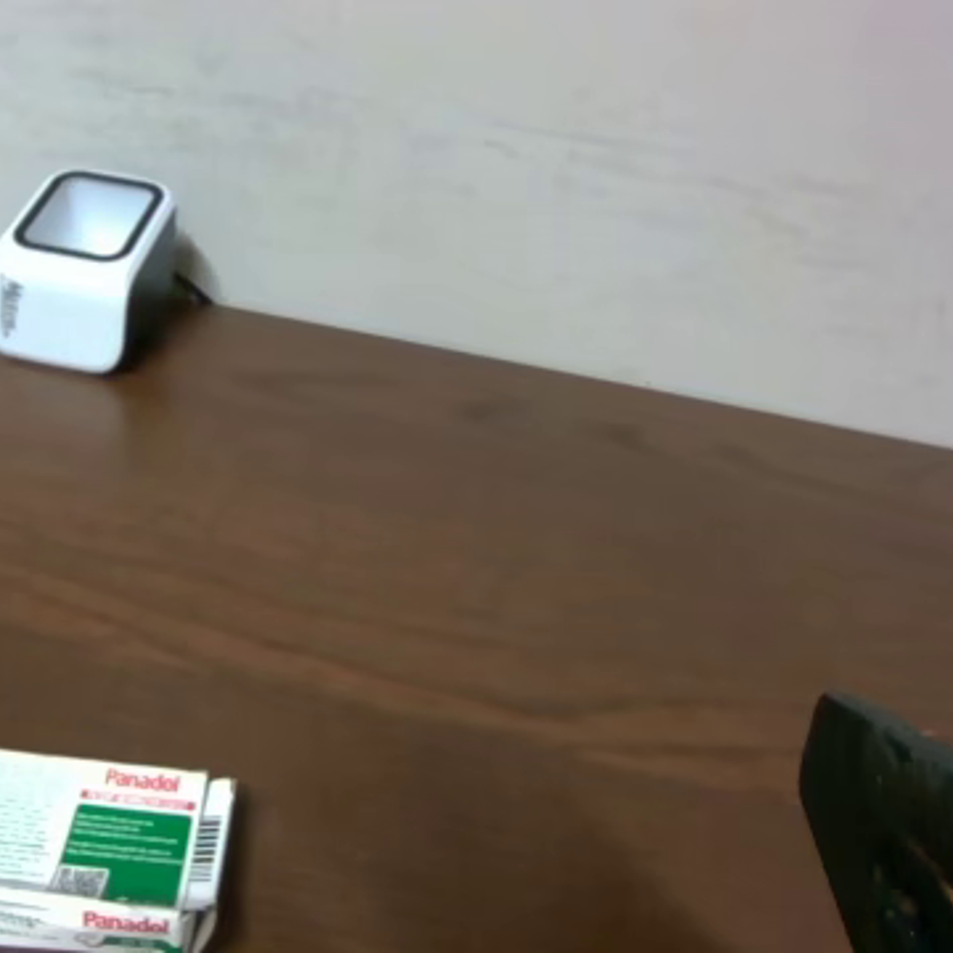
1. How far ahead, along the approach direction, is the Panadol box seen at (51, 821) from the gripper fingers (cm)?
Approximately 10.5 cm.
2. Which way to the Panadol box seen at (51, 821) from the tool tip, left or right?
Left.
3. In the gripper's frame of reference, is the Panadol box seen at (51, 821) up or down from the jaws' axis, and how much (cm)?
11.7 cm down.
